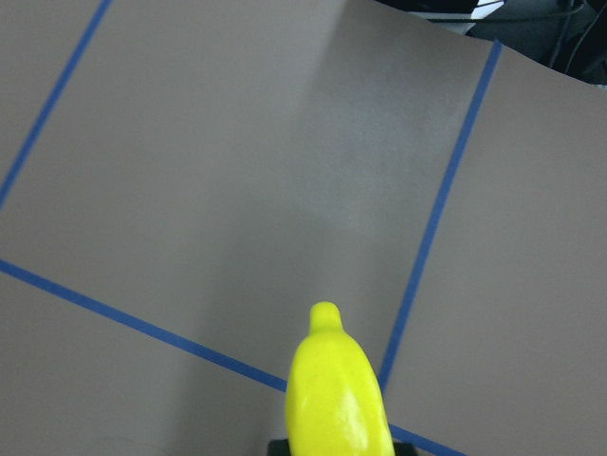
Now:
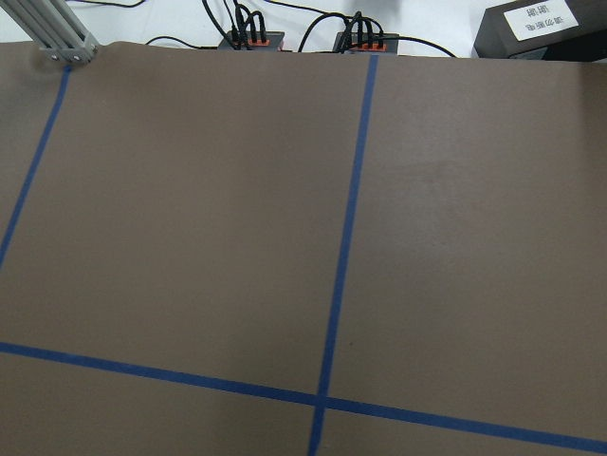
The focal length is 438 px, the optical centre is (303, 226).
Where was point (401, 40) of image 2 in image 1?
out of view
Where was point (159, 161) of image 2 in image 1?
out of view
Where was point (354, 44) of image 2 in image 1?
out of view
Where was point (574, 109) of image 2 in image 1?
[340, 57]
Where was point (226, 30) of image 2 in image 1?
out of view
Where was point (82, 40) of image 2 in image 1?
out of view
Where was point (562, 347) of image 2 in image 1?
[235, 273]
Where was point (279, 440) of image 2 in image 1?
out of view
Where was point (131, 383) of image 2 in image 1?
out of view
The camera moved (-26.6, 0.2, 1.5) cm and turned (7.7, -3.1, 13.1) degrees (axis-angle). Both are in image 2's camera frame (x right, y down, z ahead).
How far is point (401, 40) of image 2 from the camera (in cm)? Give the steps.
Match in image 1: out of view, so can't triangulate
Depth by eye ≈ 63.4 cm
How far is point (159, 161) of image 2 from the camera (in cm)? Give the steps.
Match in image 1: out of view, so can't triangulate
Depth by eye ≈ 52.4 cm
